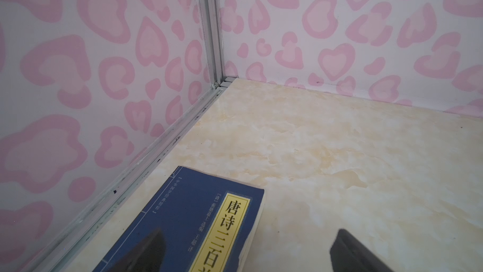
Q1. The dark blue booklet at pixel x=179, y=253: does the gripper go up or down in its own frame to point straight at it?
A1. It's down in the gripper's frame.

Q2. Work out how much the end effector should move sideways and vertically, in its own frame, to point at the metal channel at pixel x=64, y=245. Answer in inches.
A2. You'd move 9.5 in to the left and 5.4 in down.

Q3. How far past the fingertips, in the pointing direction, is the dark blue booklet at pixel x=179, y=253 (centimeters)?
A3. 4.5 cm along the approach axis.

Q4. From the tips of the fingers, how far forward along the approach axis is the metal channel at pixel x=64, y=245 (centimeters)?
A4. 9.2 cm forward.

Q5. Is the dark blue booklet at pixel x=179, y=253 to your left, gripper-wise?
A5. yes

